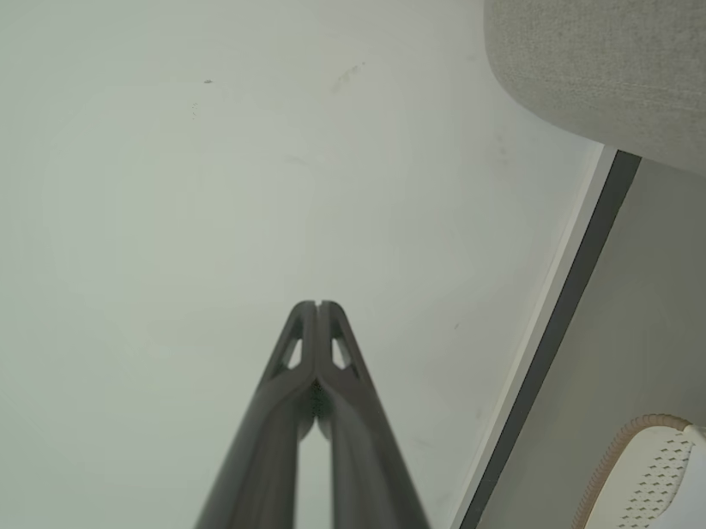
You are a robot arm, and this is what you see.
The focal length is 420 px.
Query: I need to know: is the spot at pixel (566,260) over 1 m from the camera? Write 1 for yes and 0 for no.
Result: 0
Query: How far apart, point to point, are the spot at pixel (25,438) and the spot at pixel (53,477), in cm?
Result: Going straight from the spot at pixel (25,438) to the spot at pixel (53,477) covers 11.0 cm.
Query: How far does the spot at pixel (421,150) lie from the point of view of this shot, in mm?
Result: The camera is separated from the spot at pixel (421,150) by 570 mm.
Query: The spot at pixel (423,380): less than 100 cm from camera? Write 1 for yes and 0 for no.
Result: 1
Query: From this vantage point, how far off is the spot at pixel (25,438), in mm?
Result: From the viewpoint of this photo, the spot at pixel (25,438) is 684 mm away.
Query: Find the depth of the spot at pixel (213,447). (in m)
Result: In camera coordinates, the spot at pixel (213,447) has a depth of 0.747 m.
